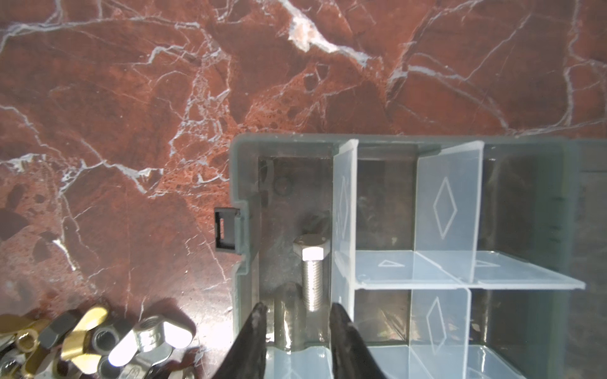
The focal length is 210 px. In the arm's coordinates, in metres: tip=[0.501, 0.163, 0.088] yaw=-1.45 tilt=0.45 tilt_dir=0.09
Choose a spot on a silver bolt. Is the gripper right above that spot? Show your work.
Silver bolt: pixel (310, 245)
Spot straight below the gripper: (297, 258)
Offset right in the image ≈ 0.009 m
Offset up in the image ≈ 0.015 m
Image right, in the arm's axes = (cos(yaw), sin(yaw)) = (cos(-1.45), sin(-1.45)) = (0.121, -0.993)
Image up, in the arm's axes = (-sin(yaw), cos(yaw)) = (0.993, 0.121)
Move = offset right × image right + offset up × image up = 0.009 × (0.121, -0.993) + 0.015 × (0.993, 0.121) = (0.016, -0.007) m
Goal = tip + move = (0.501, 0.163) + (0.016, -0.007) = (0.517, 0.156) m
Distance to move = √(0.016² + (-0.007)²) = 0.017 m
Lined up (within 0.02 m)? 0.017 < 0.02, so yes
